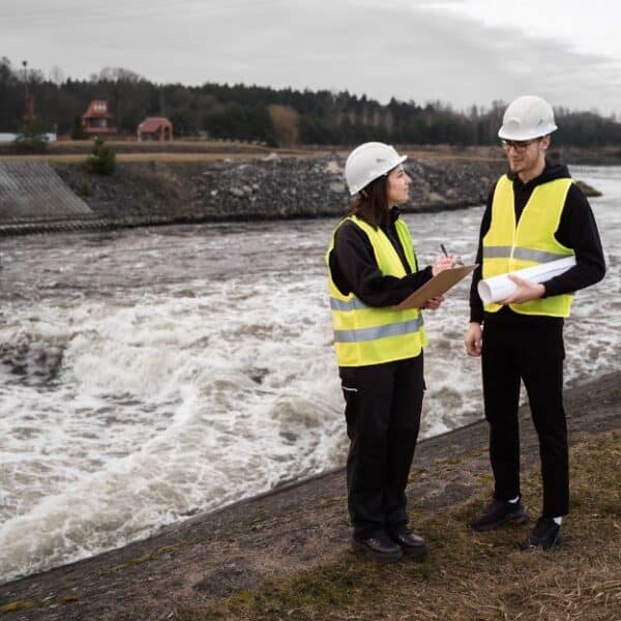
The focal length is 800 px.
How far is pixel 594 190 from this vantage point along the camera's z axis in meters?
57.2

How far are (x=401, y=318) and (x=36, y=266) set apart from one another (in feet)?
66.6

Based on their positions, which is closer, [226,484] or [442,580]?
[442,580]

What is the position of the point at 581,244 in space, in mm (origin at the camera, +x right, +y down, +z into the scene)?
(1297, -315, 3852)

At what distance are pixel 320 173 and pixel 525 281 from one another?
152 ft

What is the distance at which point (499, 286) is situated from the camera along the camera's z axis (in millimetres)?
3803

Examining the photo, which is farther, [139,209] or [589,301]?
[139,209]

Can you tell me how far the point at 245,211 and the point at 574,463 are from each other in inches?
1441

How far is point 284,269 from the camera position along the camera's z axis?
21.8m

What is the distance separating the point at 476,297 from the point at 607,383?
19.1ft

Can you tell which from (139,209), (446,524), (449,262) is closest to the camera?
(449,262)

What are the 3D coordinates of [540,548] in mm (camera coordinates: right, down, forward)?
(1186, 1223, 4137)

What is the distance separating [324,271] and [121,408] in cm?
1173

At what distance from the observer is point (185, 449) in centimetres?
832

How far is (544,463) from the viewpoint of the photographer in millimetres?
4113

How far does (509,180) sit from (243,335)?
9.34 metres

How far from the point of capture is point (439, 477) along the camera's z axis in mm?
5750

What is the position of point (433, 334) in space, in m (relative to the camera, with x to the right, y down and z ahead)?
(1.97, 0.39, 12.89)

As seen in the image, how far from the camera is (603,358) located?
11.7 m

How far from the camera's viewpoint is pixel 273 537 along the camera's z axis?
4945mm

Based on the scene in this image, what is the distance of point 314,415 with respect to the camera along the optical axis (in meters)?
9.48

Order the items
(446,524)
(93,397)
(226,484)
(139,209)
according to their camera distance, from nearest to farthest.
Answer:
1. (446,524)
2. (226,484)
3. (93,397)
4. (139,209)

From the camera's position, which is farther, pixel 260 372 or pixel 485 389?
pixel 260 372
